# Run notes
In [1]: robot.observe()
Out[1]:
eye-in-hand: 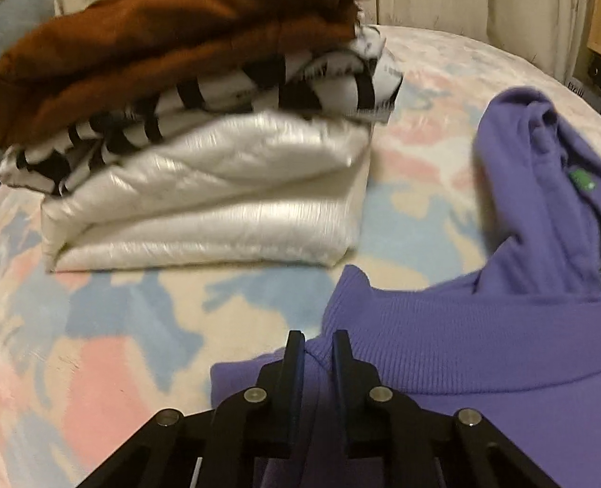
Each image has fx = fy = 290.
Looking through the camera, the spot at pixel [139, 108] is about 13 cm away.
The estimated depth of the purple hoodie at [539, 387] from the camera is 10 cm.
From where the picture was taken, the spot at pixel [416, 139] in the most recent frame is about 27 cm away.
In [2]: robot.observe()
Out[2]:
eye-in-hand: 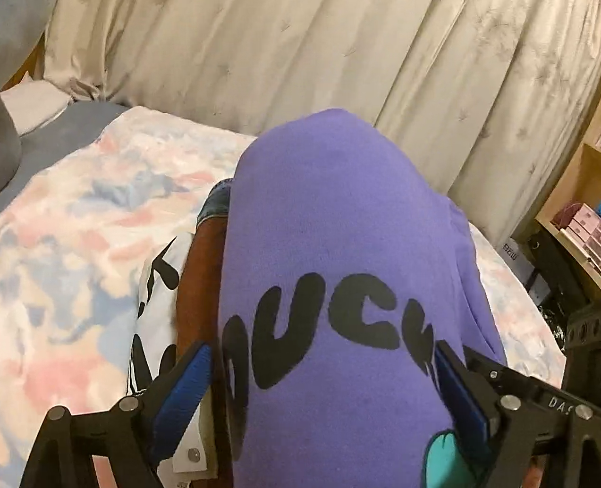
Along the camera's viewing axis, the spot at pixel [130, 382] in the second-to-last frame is 13 cm out.
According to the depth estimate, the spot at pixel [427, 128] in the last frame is 108 cm from the camera.
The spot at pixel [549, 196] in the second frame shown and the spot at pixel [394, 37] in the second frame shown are 111 cm apart.
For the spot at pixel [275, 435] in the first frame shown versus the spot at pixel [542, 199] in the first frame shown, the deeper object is the spot at pixel [542, 199] in the first frame shown.
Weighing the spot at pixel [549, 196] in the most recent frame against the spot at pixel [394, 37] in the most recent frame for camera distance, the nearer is the spot at pixel [394, 37] in the most recent frame.
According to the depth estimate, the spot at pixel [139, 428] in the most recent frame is 6 cm from the camera.
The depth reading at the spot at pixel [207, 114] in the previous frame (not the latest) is 14 cm.
